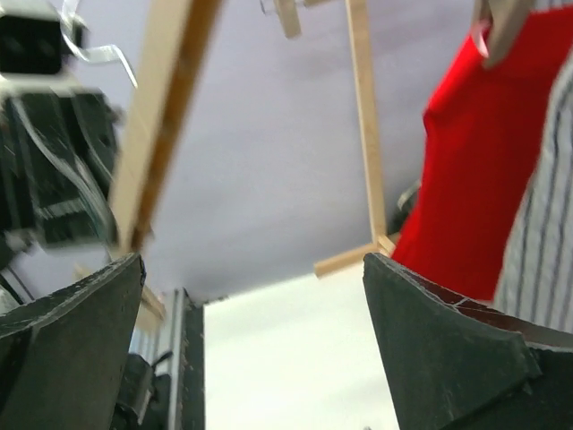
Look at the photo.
3D dist point column 199, row 196 to point column 183, row 54: 59.5cm.
front-most of point column 183, row 54, point column 383, row 159: Point column 183, row 54.
range to point column 479, row 217: 24.0cm.
point column 375, row 277 depth value: 13.8cm.
distance from camera to point column 233, row 104: 63.4cm.
nearest pick (point column 199, row 196, point column 171, row 144): Point column 171, row 144.
Distance (point column 233, row 104, point column 375, row 277): 54.9cm.
